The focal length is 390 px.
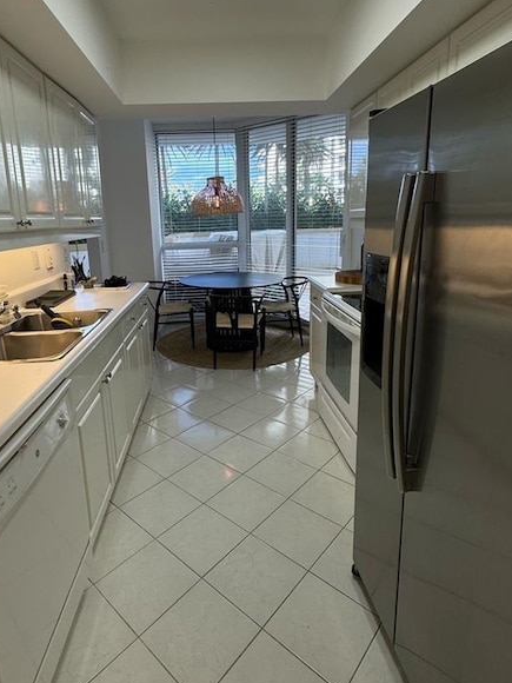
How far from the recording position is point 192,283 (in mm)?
4167

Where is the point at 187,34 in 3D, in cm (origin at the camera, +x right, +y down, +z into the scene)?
(-51, -228, 262)

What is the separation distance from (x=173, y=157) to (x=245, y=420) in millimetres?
3745

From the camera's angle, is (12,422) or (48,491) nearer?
(12,422)

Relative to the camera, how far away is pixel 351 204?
324cm

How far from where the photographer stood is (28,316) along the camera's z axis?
2.08m

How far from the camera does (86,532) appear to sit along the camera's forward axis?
1615 millimetres

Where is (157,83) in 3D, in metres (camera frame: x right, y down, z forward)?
(-0.77, -2.02, 2.77)

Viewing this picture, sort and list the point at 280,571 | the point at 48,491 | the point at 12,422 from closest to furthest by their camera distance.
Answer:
1. the point at 12,422
2. the point at 48,491
3. the point at 280,571

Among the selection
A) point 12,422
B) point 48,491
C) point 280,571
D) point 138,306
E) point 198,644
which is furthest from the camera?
point 138,306

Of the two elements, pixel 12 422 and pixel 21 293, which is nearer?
pixel 12 422

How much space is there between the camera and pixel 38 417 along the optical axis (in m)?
1.17

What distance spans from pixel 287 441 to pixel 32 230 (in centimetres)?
202

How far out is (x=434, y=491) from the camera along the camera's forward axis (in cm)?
107

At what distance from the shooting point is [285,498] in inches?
85.9

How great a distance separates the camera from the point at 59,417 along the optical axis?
1321mm

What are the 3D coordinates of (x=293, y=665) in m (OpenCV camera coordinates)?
(0.12, 1.08, 1.42)

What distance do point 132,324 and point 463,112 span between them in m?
2.22

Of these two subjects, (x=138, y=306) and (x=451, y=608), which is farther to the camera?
(x=138, y=306)

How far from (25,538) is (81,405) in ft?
1.88

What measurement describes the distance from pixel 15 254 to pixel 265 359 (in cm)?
260

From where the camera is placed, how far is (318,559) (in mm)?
1827

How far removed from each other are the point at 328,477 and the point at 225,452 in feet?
2.15
